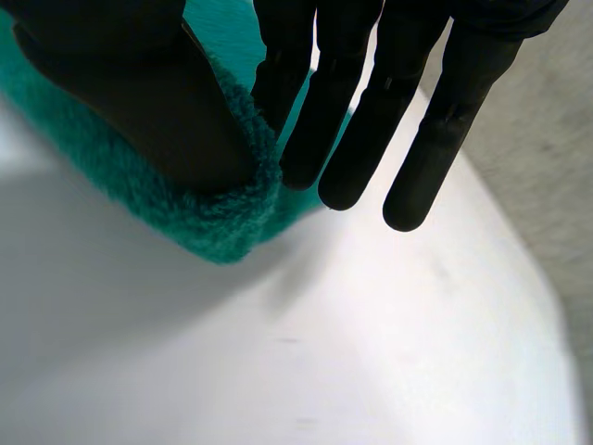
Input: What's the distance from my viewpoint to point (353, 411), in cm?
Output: 17.6 centimeters.
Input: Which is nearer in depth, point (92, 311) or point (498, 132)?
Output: Point (92, 311).
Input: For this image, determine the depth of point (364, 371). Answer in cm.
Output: 19.4 centimeters.
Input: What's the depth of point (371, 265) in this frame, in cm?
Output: 24.6 centimeters.
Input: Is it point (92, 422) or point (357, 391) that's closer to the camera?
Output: Point (92, 422).
